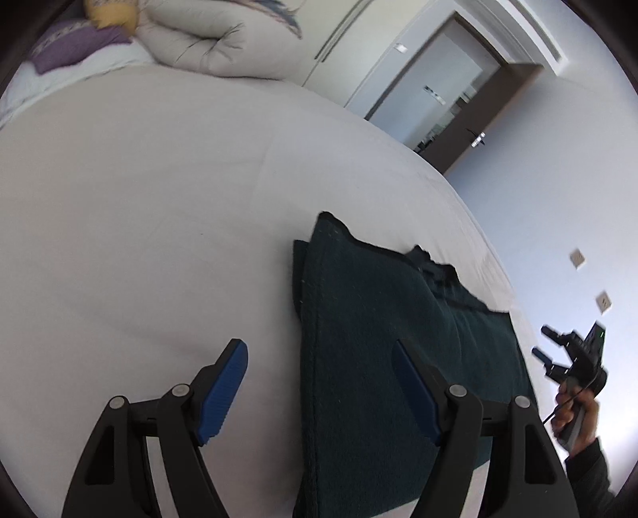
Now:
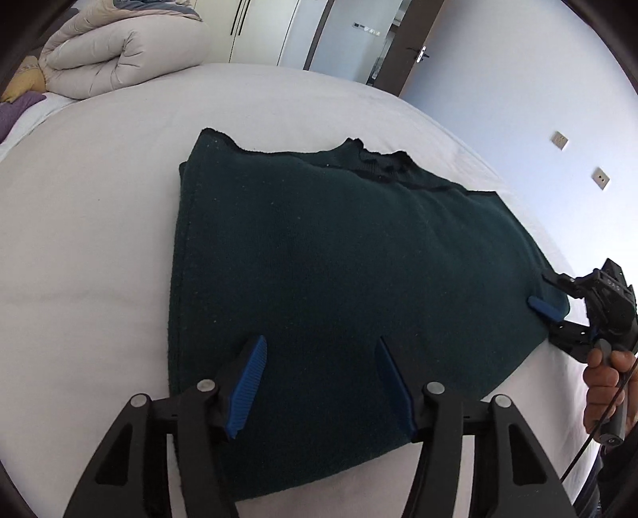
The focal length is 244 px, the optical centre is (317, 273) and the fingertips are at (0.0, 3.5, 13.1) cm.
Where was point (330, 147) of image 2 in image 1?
[404, 249]
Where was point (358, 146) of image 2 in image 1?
[425, 256]
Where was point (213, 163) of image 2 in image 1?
[333, 256]
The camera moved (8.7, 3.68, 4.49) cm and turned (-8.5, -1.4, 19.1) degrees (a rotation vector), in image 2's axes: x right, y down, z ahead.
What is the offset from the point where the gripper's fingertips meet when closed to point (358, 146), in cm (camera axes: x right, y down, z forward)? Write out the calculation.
Same point in image 1: (425, 256)
Lens distortion: significant, but it mostly cancels in the depth
Corrected for the turn = (425, 256) rotated by (8.5, 1.4, -19.1) degrees = (418, 182)
Shift in x = 418 − 358 = 60 px
Pixels from centre = 418 − 317 = 101 px
Depth = (focal length × move right − pixels from centre × move ahead) ÷ shift = (244 × 8.7 − 101 × 4.49) ÷ 60 = (2122.8 − 453.49) ÷ 60 = 1669.31 ÷ 60 = 27.8 cm
Right of the camera ≈ 5.2 cm
Down from the camera ≈ -16.3 cm
Offset = (right, down, depth) − fingertips = (5.2, -16.3, 27.8) − (0.0, 3.5, 13.1) = (5.2, -19.8, 14.7) cm
Would closing now pinch that exact spot? no
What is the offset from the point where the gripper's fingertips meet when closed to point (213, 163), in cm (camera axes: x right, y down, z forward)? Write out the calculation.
Same point in image 1: (333, 256)
Lens distortion: too large to triangulate
Estimated depth ≈ 16.6 cm
Right of the camera ≈ -8.3 cm
Down from the camera ≈ -8.8 cm
Offset = (right, down, depth) − fingertips = (-8.3, -8.8, 16.6) − (0.0, 3.5, 13.1) = (-8.3, -12.3, 3.5) cm
Would closing now pinch that exact spot? no
